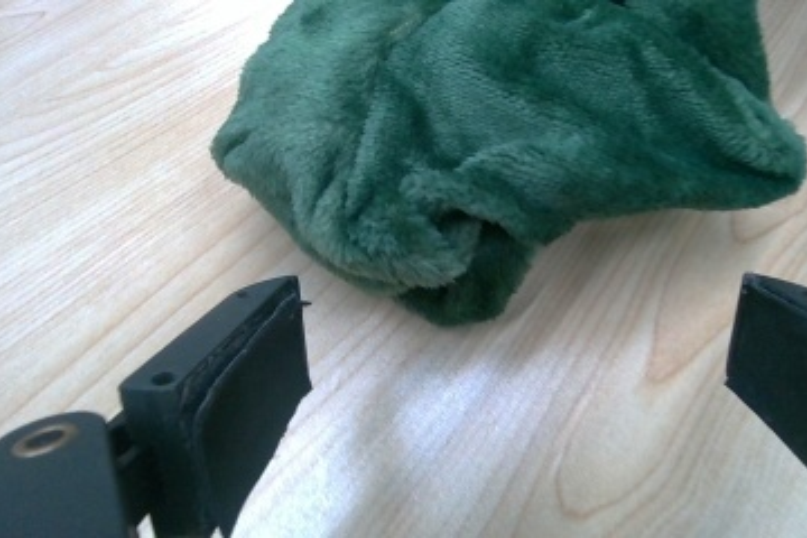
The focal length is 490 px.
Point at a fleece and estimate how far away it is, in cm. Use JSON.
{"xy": [449, 126], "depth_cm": 11.4}
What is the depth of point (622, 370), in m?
0.137
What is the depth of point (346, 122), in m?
0.113
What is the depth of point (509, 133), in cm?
11.0
